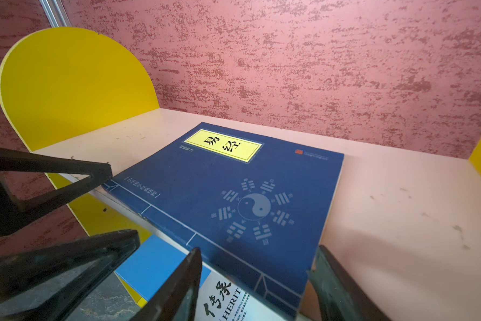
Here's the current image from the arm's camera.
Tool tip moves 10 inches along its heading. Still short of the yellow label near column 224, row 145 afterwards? No.
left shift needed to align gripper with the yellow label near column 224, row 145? Yes.
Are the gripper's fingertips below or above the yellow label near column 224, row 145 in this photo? Below.
